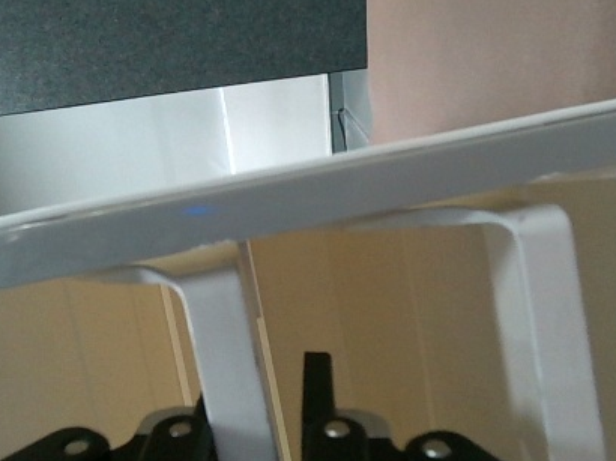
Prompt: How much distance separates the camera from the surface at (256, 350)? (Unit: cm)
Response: It's about 11.4 centimeters away.

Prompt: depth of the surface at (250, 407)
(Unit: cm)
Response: I'd say 11.8 centimeters.

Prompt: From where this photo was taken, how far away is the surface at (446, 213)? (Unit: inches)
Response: It's roughly 4.7 inches from the lens.

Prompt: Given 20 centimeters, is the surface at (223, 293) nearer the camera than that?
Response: Yes

